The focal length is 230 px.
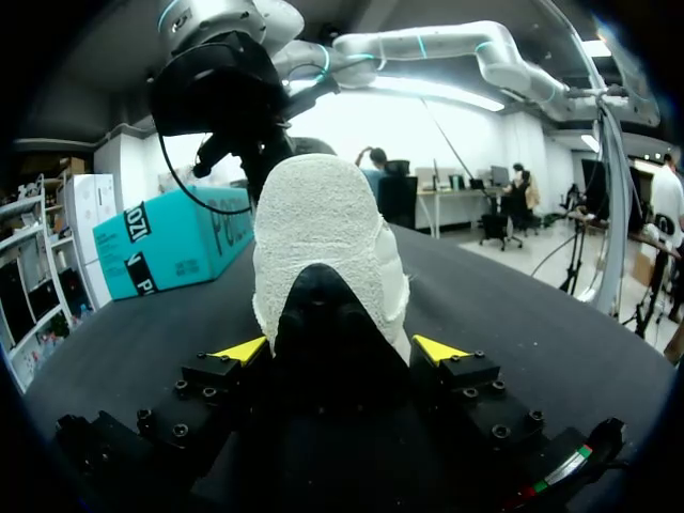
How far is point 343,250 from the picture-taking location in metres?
0.092

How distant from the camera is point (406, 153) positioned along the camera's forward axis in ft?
10.340

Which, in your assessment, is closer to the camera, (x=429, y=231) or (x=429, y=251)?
(x=429, y=251)

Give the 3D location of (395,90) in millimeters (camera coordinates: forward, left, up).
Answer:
(2802, -866, 2789)

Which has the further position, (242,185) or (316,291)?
(242,185)

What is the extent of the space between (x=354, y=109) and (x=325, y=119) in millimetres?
472

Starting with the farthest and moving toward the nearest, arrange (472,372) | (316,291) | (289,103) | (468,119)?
(468,119)
(289,103)
(316,291)
(472,372)

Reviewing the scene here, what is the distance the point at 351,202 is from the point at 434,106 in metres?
4.242

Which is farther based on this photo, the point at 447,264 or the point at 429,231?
the point at 429,231

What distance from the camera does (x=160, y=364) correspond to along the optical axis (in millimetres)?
130

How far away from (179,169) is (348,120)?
2691 mm

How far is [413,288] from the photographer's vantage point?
8.84 inches

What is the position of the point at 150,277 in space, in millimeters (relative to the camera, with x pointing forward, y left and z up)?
(291, 339, -26)

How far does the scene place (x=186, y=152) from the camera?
8.246 ft

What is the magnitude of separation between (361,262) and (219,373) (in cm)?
6.8

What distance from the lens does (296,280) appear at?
0.091 m

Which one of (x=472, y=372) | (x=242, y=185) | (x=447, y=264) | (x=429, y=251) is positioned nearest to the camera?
(x=472, y=372)

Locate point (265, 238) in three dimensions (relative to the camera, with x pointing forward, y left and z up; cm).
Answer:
(9.6, 3.4, 1.0)

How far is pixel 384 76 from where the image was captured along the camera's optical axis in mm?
2302

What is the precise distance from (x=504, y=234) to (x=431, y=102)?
252.2 cm

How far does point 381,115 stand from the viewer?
114.49 inches

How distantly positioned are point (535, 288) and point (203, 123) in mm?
334

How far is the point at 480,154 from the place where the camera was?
336.5cm
